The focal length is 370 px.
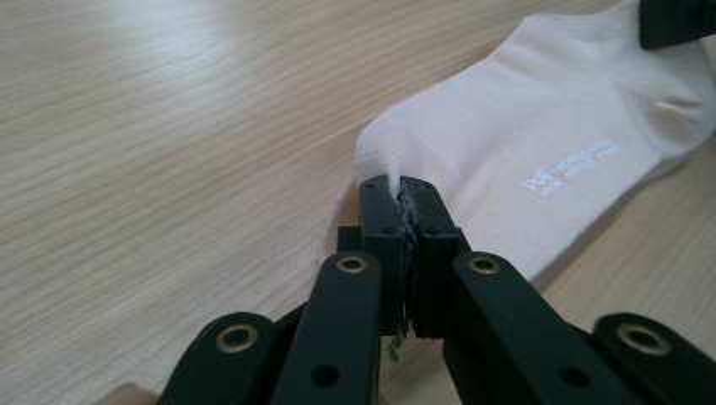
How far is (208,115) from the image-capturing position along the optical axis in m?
0.16

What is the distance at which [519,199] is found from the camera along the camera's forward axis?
0.14 m

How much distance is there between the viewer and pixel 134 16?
0.18 m

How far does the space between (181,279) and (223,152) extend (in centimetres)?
5.3

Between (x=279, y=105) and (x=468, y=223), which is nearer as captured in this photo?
(x=468, y=223)

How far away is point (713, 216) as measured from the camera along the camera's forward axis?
16.8 cm

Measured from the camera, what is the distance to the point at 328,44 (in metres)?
0.19

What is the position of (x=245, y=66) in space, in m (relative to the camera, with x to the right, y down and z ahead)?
(-0.054, -0.065, 0.174)

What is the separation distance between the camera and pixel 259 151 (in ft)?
0.49

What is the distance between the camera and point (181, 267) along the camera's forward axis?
0.12 meters

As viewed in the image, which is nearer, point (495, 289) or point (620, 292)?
point (495, 289)

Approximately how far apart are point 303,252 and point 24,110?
12.6 centimetres

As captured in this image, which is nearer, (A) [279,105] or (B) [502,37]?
(A) [279,105]

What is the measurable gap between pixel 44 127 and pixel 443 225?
0.16 metres

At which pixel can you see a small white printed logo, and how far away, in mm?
(569, 169), 152 mm

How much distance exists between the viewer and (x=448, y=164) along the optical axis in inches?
5.01

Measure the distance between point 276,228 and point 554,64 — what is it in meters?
0.15

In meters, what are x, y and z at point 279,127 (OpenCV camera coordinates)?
(-0.034, -0.032, 0.158)
